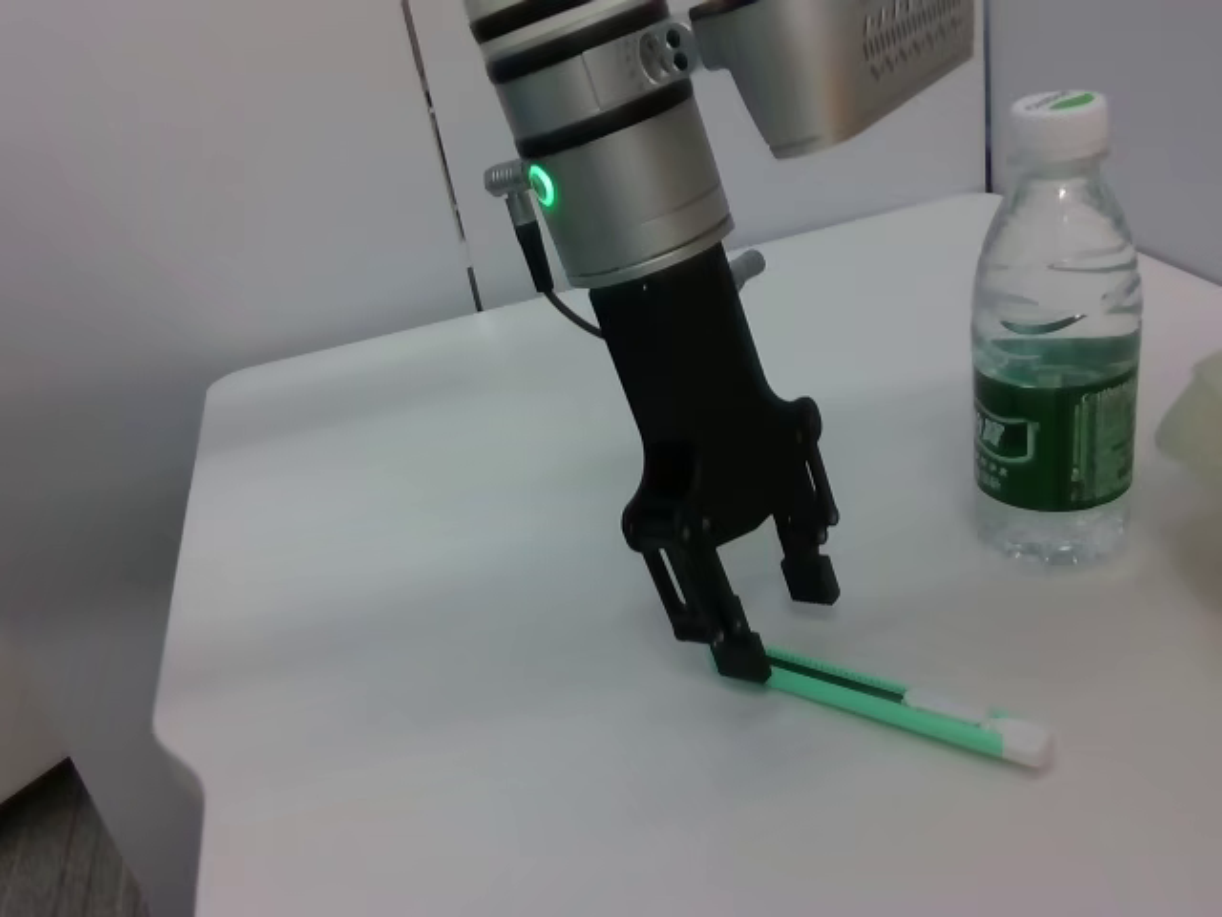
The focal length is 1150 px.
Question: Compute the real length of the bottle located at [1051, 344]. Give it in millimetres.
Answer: 177 mm

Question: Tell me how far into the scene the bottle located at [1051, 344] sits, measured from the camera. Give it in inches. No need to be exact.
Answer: 17 in

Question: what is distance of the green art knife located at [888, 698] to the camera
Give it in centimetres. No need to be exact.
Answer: 40 cm

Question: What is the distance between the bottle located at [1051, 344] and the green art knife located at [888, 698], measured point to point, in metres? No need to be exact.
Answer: 0.14 m

